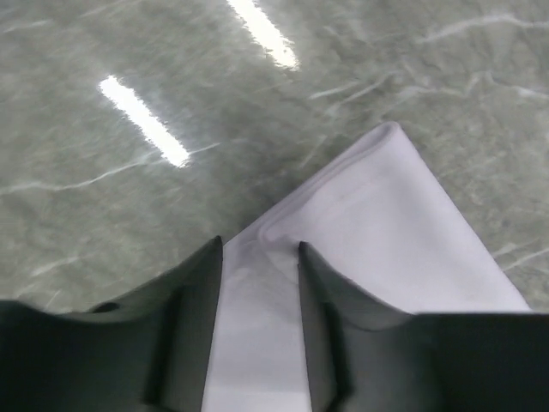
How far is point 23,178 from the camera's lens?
0.532ft

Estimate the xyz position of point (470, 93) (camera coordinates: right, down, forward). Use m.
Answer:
(0.098, -0.057, 0.166)

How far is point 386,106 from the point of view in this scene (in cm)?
16.4

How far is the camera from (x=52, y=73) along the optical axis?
0.485 ft

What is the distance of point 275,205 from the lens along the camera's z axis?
0.582 ft

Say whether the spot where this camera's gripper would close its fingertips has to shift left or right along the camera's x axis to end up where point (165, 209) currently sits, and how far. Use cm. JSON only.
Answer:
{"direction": "left", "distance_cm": 5.0}

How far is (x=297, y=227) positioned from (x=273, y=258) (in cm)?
2.2

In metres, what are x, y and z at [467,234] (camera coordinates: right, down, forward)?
(0.113, 0.015, 0.193)

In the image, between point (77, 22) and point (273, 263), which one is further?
point (273, 263)

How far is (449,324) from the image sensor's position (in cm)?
3.3

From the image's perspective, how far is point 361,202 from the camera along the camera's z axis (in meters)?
0.18

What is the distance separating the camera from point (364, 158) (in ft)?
0.57

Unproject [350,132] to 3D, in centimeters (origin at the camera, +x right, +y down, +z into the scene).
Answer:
(3.8, -3.8, 16.7)

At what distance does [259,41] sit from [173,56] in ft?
0.13

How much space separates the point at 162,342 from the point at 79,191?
0.13 metres

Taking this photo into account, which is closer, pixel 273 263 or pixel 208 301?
pixel 208 301

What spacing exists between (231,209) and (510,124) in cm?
15.2

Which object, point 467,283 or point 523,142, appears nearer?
point 523,142

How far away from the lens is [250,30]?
148mm

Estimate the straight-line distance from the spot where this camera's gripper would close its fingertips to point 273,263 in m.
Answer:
0.04

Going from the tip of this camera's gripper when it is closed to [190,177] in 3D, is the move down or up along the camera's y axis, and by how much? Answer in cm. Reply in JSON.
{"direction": "up", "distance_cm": 3.3}

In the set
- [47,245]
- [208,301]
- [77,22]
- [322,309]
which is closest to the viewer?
[322,309]

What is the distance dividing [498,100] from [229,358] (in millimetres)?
209

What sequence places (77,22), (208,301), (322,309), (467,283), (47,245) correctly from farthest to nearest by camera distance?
(467,283)
(47,245)
(77,22)
(208,301)
(322,309)

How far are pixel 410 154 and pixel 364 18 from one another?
69 millimetres

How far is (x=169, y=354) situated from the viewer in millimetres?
75

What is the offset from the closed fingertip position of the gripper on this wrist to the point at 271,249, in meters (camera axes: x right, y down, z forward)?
(0.005, 0.005, 0.037)
